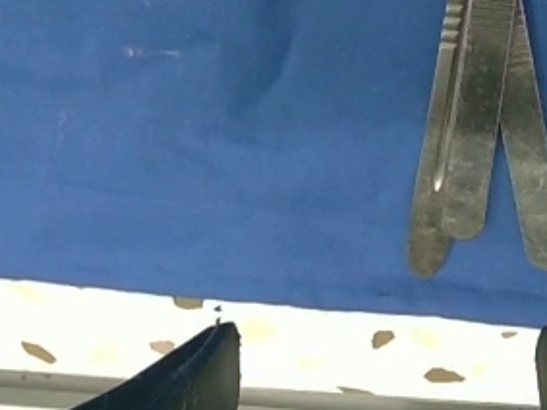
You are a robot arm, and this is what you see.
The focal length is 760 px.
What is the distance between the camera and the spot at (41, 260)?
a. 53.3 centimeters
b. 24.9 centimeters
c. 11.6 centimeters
b. 24.9 centimeters
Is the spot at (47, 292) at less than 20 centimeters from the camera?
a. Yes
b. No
b. No
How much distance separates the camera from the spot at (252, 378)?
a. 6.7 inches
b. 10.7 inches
b. 10.7 inches
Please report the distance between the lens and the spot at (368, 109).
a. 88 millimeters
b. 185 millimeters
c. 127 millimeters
b. 185 millimeters
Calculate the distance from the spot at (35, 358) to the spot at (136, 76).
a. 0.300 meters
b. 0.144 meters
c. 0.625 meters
b. 0.144 meters
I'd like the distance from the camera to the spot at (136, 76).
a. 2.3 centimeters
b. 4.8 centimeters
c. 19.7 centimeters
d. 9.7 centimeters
c. 19.7 centimeters
